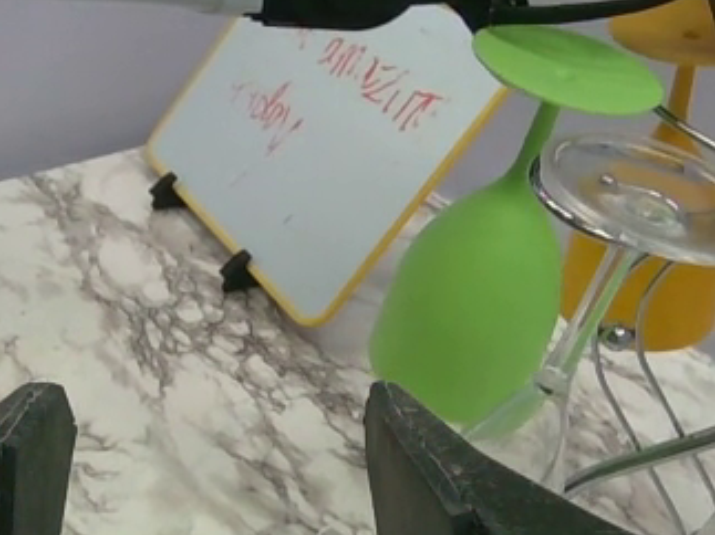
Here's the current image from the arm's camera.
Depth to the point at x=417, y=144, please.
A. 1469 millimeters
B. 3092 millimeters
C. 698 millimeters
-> C
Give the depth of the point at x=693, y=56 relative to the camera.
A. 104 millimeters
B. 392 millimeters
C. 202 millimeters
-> B
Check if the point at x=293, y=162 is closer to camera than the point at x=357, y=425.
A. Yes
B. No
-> B
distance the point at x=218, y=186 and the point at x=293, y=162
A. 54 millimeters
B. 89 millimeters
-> B
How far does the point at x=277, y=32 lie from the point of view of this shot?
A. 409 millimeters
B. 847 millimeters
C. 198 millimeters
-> B
